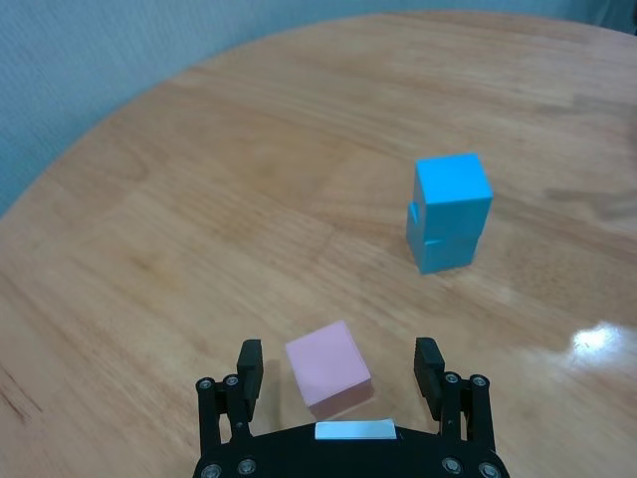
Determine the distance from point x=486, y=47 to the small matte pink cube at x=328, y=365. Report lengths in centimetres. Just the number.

33.0

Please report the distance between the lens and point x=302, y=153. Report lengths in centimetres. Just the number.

30.4

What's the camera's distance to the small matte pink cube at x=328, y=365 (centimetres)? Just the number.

17.1

